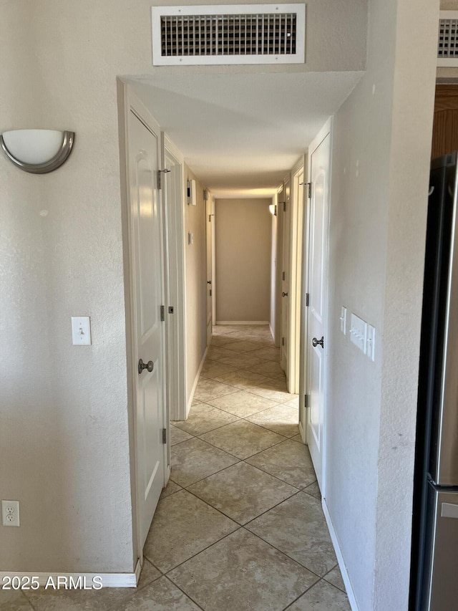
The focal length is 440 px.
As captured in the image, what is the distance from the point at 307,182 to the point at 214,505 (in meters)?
2.20

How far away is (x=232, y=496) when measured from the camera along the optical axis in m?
2.66

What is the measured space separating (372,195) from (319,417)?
155 cm

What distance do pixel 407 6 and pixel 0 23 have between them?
146 cm

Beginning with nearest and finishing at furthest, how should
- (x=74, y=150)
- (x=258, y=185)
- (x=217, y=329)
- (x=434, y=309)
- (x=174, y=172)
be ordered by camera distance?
(x=434, y=309) < (x=74, y=150) < (x=174, y=172) < (x=258, y=185) < (x=217, y=329)

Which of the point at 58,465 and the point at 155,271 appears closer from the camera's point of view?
the point at 58,465

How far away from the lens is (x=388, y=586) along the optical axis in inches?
60.0

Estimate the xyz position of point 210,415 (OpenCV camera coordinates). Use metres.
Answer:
(-0.16, 0.96, 3.88)

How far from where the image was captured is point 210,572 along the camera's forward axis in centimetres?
205

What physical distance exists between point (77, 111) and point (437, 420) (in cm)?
173

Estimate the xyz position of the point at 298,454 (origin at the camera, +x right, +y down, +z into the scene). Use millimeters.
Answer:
(499, 1065, 3162)

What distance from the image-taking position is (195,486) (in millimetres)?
2768

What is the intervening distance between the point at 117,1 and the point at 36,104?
1.62 ft

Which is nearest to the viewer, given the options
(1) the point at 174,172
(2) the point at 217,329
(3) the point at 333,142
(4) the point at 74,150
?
(4) the point at 74,150

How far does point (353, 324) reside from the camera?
1842mm

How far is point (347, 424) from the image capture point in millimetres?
1946

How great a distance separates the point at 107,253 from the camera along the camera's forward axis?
5.90 feet

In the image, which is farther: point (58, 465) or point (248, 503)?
point (248, 503)

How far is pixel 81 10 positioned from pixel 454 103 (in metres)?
1.55

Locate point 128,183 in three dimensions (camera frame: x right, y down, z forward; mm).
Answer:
(-422, -511, 1856)

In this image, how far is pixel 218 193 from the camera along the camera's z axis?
6.56 meters

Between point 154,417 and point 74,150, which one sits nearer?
point 74,150

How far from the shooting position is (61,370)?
1864 mm
